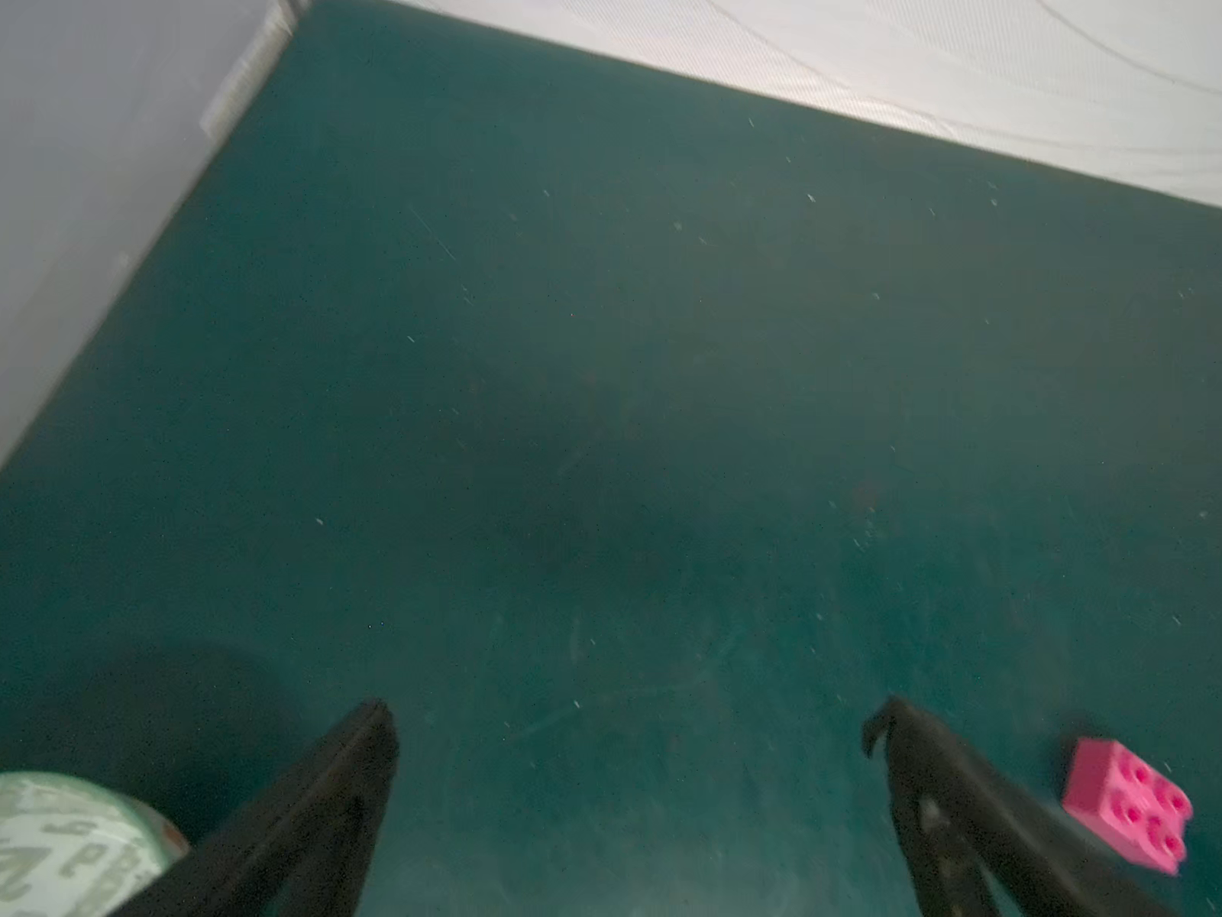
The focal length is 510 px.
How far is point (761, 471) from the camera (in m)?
0.272
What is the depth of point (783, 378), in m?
0.297
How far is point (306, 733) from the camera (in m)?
0.202
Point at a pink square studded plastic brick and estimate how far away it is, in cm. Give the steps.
Position in the image: (1120, 797)
Endpoints: (1103, 839), (1154, 770)
Size in the image = √((1154 − 1103)² + (839 − 770)²) = 86 px
Physical size ≈ 3.5 cm
Distance from the camera = focal length × physical size ÷ size in the image = 510 × 3.5 ÷ 86 = 20.8 cm
